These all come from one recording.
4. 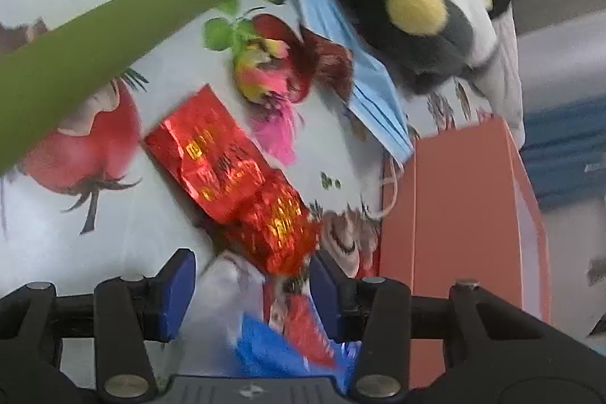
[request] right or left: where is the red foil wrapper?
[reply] left
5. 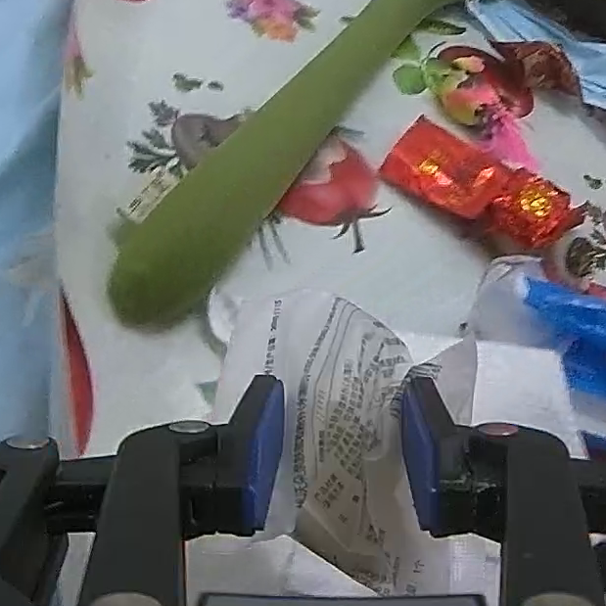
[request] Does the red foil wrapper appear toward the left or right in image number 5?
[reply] right
